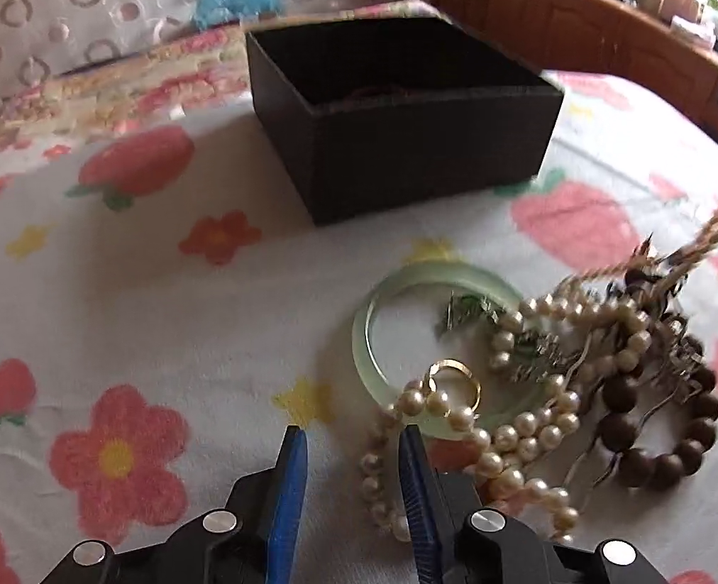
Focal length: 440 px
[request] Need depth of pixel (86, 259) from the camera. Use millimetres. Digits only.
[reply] 177
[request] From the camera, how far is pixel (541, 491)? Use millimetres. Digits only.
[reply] 109
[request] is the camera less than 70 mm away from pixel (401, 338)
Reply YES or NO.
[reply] NO
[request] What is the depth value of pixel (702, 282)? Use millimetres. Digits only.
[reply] 182
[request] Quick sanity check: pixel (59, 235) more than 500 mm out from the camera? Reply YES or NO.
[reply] NO
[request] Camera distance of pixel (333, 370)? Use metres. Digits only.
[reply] 0.146
